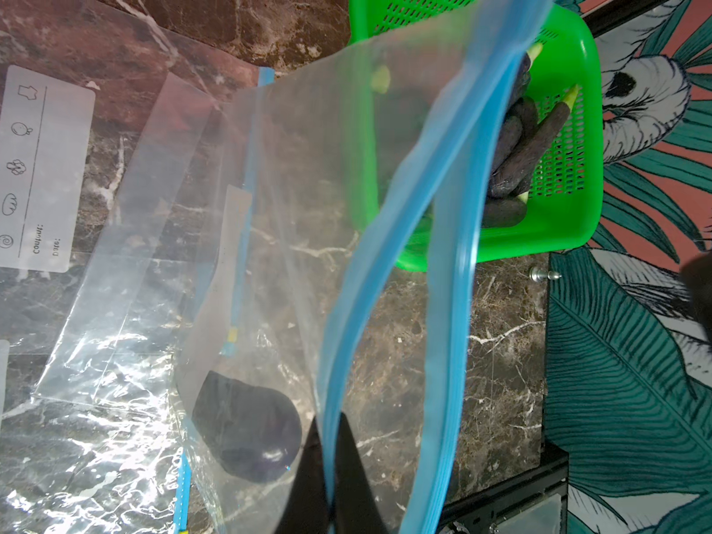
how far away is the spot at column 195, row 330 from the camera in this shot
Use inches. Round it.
10
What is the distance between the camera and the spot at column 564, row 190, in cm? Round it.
46
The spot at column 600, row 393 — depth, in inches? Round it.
22
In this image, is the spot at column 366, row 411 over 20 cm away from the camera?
yes
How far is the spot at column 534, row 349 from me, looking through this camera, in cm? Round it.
54
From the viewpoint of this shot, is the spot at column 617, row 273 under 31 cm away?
no
